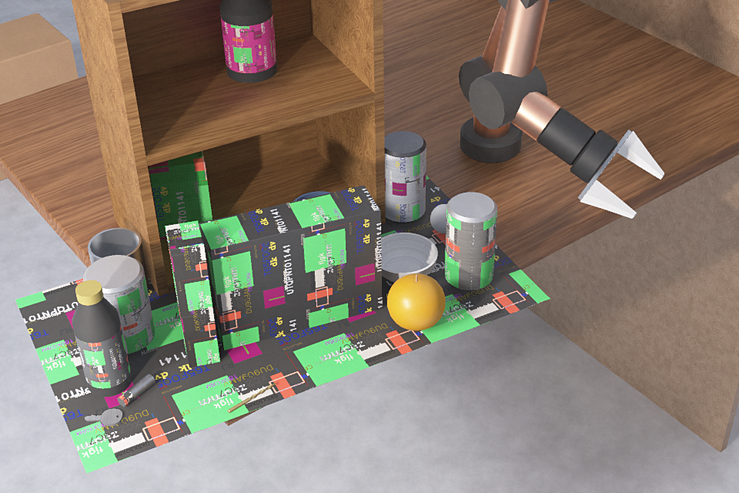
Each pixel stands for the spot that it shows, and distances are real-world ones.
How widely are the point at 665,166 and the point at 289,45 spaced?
614mm

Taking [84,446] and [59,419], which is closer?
[84,446]

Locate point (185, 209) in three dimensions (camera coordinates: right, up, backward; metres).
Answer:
(-0.257, 0.052, -1.561)

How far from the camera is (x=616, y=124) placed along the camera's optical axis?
183.2 cm

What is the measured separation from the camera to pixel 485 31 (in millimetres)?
2098

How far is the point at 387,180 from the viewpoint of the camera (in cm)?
158.7

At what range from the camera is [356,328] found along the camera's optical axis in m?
1.45

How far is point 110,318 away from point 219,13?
1.583 ft

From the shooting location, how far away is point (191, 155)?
153.5 cm

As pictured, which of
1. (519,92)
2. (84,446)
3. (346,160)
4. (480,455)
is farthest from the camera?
(480,455)

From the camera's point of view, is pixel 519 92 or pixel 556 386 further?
pixel 556 386

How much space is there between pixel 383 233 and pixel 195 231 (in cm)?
37.7

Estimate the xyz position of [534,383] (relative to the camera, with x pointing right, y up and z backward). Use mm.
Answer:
(378, -313, -2550)

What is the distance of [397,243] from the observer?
1.55m

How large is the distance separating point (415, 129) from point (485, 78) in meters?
0.32

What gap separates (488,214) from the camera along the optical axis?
1435 mm

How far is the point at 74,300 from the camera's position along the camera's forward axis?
1.50 metres

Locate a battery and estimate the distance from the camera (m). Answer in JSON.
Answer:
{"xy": [136, 390], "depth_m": 1.349}
